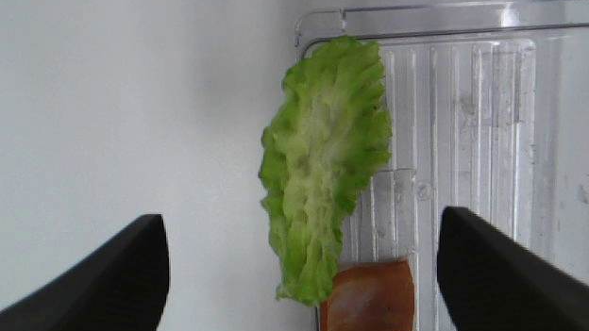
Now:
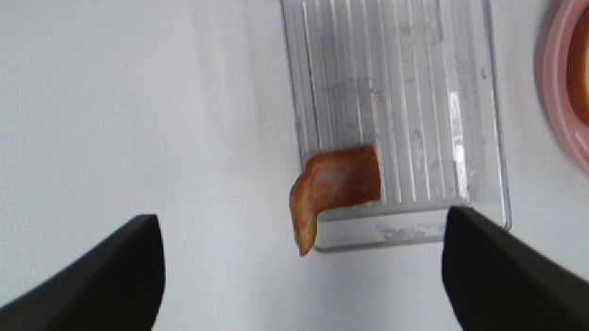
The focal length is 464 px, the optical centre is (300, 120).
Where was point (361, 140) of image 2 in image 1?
[394, 254]
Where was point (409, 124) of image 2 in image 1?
hidden
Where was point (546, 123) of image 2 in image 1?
out of view
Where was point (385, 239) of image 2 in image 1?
out of view
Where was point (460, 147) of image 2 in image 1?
hidden
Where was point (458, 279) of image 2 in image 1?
on the gripper
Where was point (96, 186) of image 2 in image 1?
hidden
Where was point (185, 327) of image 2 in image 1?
out of view
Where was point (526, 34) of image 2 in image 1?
out of view
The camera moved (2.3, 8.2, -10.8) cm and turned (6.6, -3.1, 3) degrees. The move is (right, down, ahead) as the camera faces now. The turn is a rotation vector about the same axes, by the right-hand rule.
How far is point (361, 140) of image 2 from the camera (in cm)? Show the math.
Match in image 1: (394, 254)
Lens distortion: small
Without the rotation = (394, 254) rotated by (-6.6, 3.1, -3) degrees = (434, 310)
Parallax in y = 310 − 140 = 170 px
Pixels from centre = 310 − 120 = 190 px
Depth = (focal length × move down − pixels from centre × move ahead) / parallax = (464 × 8.2 − 190 × (-10.8)) / 170 = (3804.8 − (-2052)) / 170 = 5856.8 / 170 = 34.5 cm
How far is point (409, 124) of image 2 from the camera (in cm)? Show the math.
Match in image 1: hidden, so can't triangulate
Depth by eye ≈ 35.0 cm
